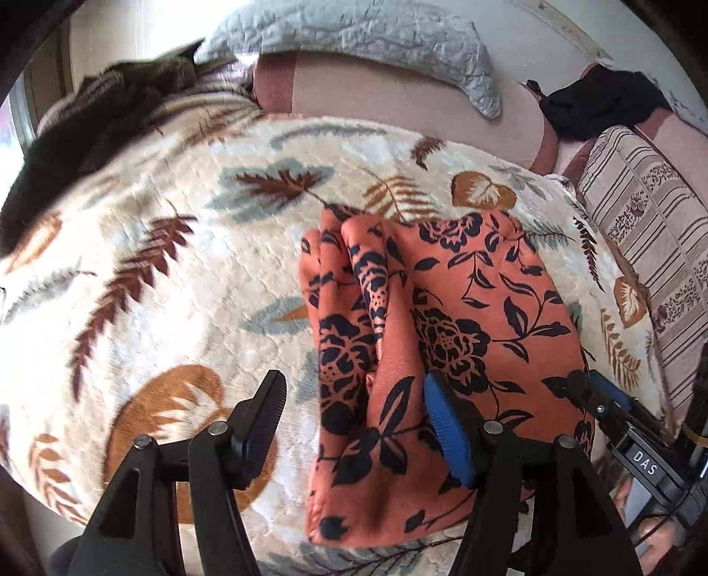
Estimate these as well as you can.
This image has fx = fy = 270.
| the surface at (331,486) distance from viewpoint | 90 millimeters. |
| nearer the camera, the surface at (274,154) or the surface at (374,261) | The surface at (374,261). |
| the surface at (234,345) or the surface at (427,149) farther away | The surface at (427,149). |
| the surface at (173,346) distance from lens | 179 millimeters. |
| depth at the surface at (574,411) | 141 millimeters. |
